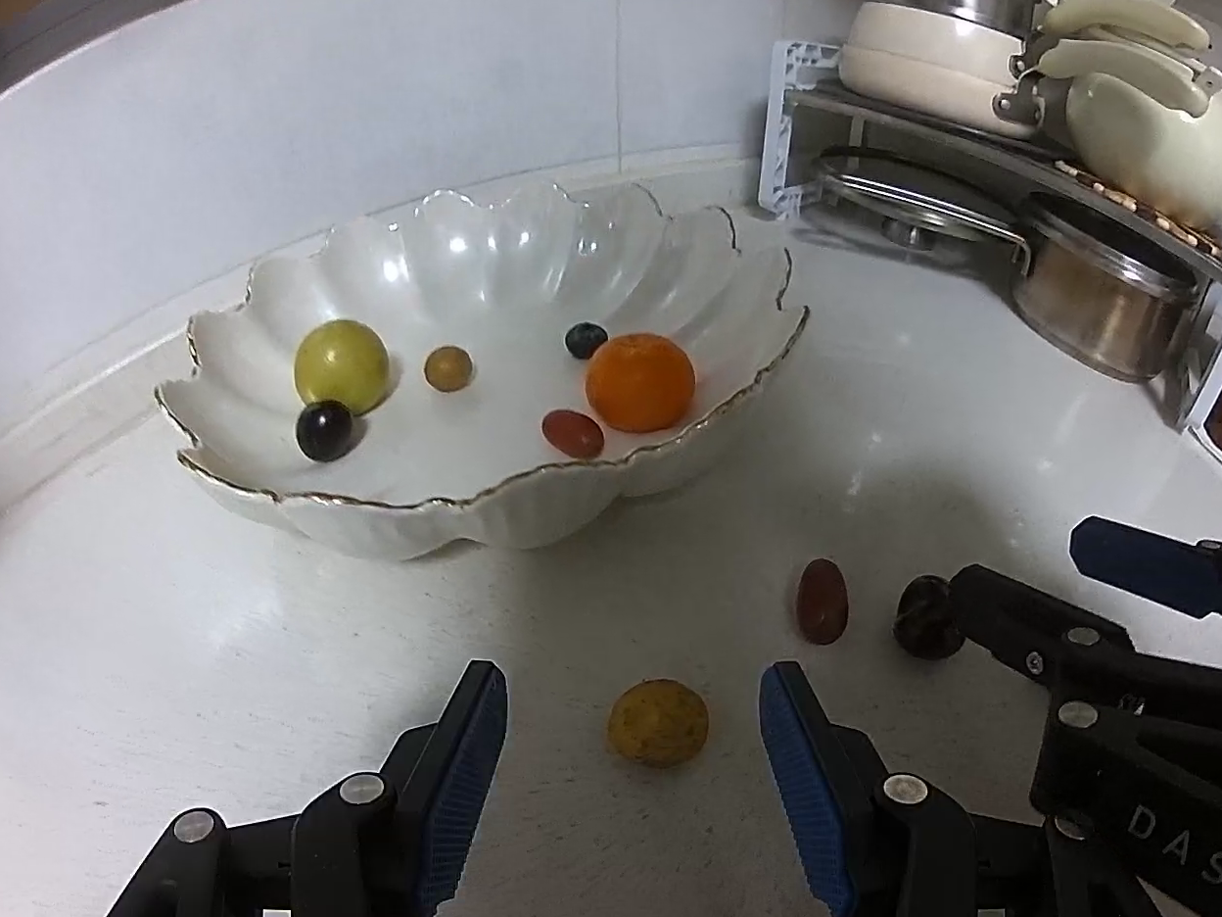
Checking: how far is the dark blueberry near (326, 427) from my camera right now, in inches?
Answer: Looks like 9.1 inches.
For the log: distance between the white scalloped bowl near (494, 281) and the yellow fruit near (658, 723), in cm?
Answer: It comes to 28.1 centimeters.
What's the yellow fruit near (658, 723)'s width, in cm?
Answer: The yellow fruit near (658, 723): about 2.7 centimeters.
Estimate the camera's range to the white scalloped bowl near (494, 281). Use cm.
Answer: 33.5 centimeters, roughly.
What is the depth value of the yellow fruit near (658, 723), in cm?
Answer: Approximately 15.7 centimeters.
